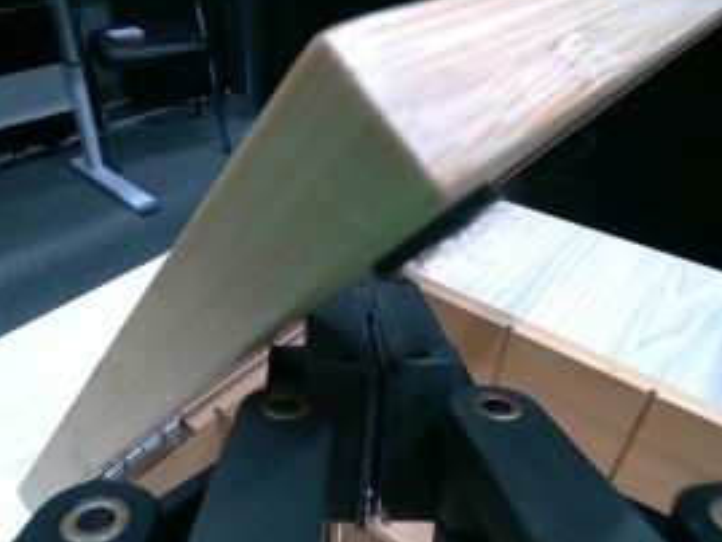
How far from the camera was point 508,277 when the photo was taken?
1.565 feet

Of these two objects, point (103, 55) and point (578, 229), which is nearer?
point (578, 229)

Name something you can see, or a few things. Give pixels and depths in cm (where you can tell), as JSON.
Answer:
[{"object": "tilted lid", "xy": [409, 114]}, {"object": "box", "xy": [597, 395], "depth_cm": 28.7}]

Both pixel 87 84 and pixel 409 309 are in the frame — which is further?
pixel 87 84

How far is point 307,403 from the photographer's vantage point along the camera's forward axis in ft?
0.242

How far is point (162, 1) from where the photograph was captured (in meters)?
2.424

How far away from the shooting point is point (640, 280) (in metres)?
0.484

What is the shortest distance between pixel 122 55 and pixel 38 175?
55.4 centimetres

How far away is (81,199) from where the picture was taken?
6.308 feet

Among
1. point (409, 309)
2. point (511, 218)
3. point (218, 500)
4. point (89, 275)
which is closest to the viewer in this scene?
point (218, 500)

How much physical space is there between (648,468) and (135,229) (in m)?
1.720

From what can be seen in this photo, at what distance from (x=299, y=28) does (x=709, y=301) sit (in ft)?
3.515

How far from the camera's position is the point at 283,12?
134.6cm

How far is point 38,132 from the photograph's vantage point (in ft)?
7.348

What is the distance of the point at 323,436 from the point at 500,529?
0.021m

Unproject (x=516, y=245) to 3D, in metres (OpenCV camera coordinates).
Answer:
(0.133, -0.022, 0.519)

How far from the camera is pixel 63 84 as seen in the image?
185.6 cm

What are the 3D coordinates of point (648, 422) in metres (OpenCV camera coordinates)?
(0.131, 0.070, 0.278)
